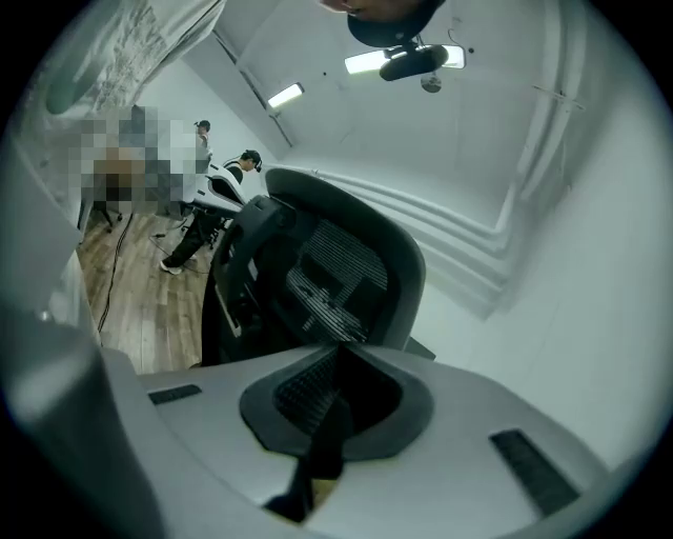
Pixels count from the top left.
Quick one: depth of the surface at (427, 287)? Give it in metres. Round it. 1.5 metres.
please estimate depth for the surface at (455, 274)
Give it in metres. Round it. 1.4 metres.
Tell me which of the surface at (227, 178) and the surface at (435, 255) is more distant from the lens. The surface at (435, 255).
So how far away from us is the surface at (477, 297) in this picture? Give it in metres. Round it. 1.2 metres.
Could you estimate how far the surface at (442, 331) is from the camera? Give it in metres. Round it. 1.3 metres.
